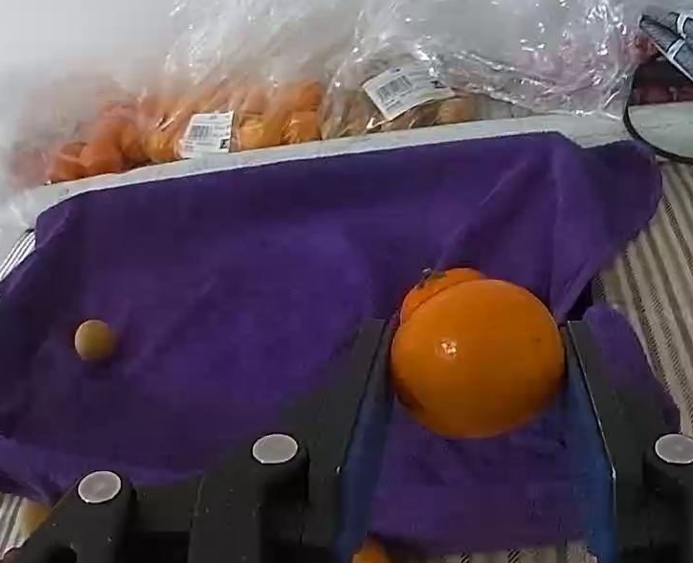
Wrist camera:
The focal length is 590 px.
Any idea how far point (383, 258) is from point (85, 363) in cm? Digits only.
17.8
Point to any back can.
Not visible
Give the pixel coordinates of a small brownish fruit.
(94, 337)
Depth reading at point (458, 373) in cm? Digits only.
10.2
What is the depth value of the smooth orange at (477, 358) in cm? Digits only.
10.1
